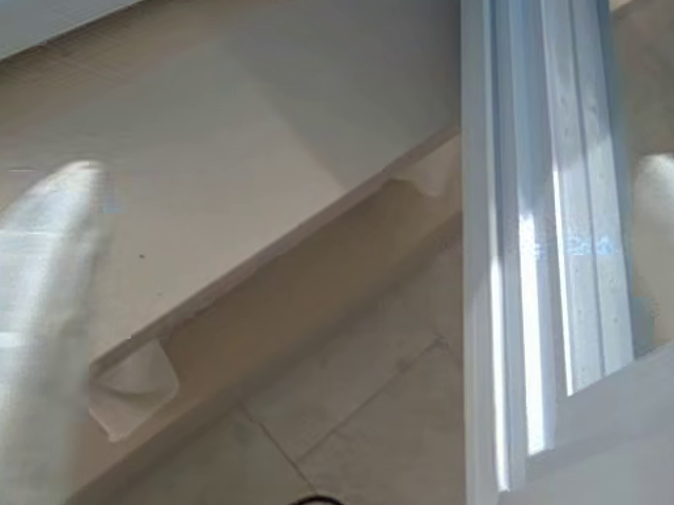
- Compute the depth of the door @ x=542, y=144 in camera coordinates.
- 35.6 cm
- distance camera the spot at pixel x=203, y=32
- 39.6 cm
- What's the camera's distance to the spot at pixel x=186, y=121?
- 37.5 cm
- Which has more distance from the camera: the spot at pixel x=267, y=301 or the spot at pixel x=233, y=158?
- the spot at pixel x=267, y=301
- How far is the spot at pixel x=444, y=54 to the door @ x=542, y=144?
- 11.1 cm
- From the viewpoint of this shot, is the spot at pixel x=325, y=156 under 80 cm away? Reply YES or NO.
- YES
